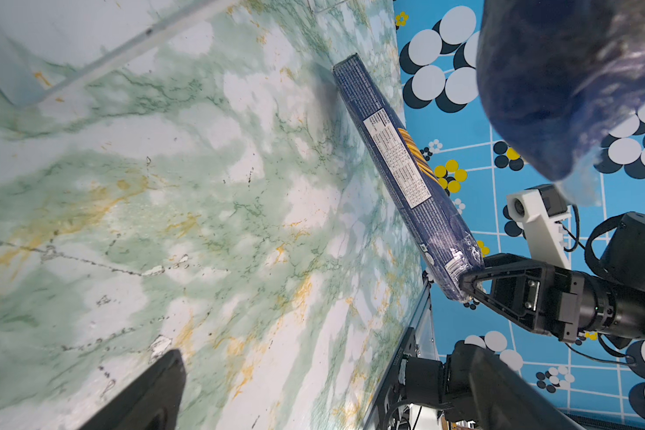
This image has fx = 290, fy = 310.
the navy cardboard Barilla box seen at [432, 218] left-right relation to gripper ... right
